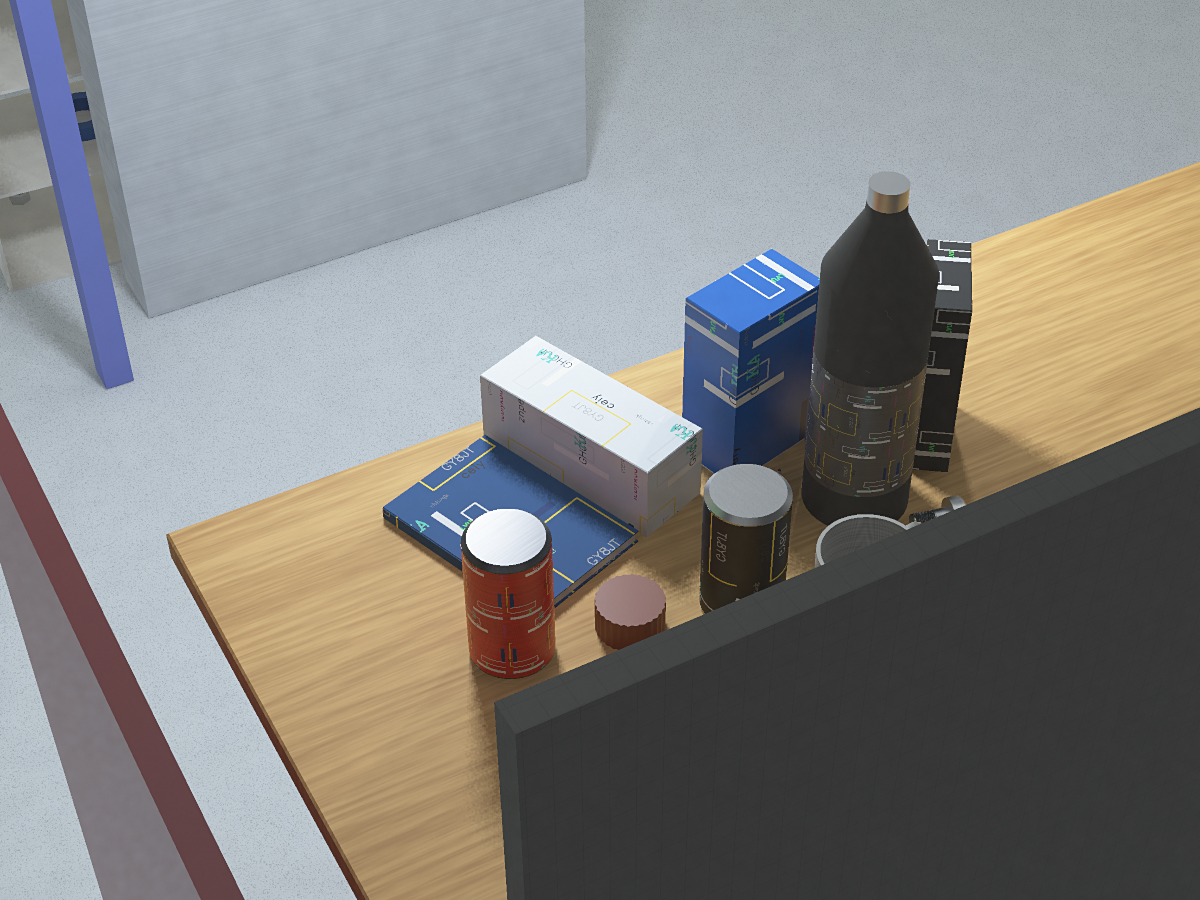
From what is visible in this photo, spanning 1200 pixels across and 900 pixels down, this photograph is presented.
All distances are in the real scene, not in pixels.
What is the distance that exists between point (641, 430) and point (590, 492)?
0.240 feet

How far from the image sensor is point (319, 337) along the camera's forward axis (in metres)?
3.161

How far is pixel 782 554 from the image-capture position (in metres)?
1.470

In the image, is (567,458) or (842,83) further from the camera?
(842,83)

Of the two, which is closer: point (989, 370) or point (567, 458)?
point (567, 458)

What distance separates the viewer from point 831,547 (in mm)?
1471

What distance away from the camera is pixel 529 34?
3.227 meters

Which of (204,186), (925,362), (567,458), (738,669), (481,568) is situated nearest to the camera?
(738,669)

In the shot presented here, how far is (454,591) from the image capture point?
1.546 m

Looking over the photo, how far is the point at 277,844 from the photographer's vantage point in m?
2.429

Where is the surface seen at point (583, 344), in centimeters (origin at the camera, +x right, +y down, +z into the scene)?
(-2.6, -16.9, 314.3)

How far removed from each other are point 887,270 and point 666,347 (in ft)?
5.616

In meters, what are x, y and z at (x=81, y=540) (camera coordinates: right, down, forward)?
(-0.745, 0.130, 2.824)

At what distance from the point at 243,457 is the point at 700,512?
1.478 m

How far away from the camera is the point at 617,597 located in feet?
4.923

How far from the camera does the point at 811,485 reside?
159.0 cm

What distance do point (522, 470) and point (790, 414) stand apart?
0.748 feet
